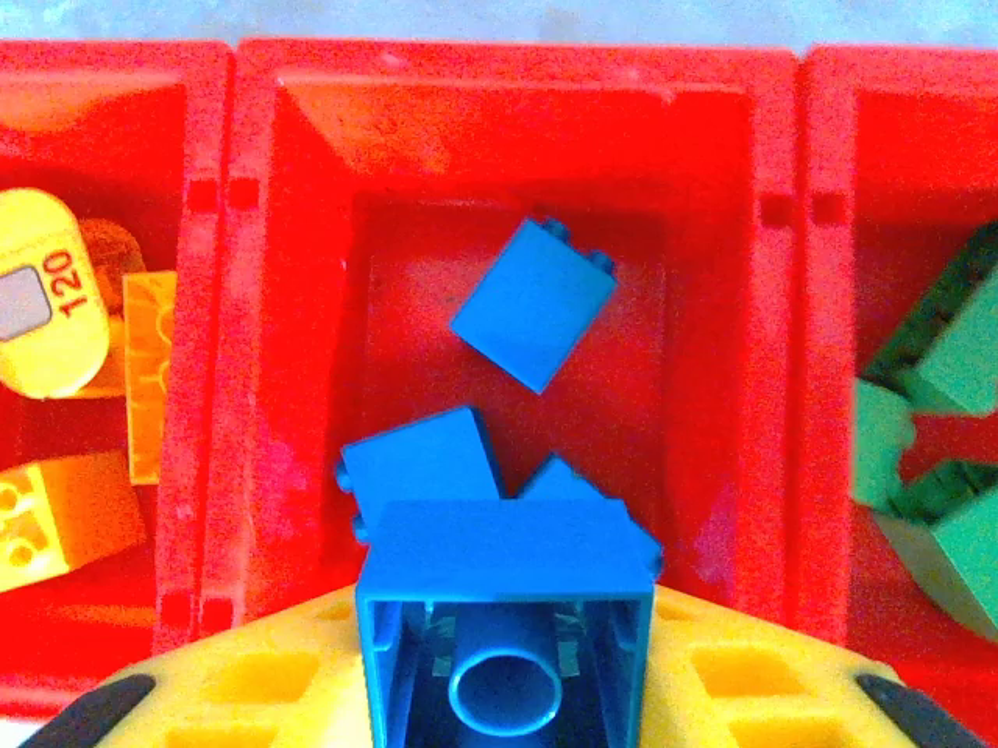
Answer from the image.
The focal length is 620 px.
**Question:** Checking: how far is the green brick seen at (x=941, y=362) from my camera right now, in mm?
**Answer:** 163mm

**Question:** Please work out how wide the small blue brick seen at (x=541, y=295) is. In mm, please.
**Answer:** 31mm

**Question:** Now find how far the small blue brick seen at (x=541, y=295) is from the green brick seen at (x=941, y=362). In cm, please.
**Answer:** 10.9cm

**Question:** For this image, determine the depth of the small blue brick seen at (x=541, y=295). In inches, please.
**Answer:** 6.7in

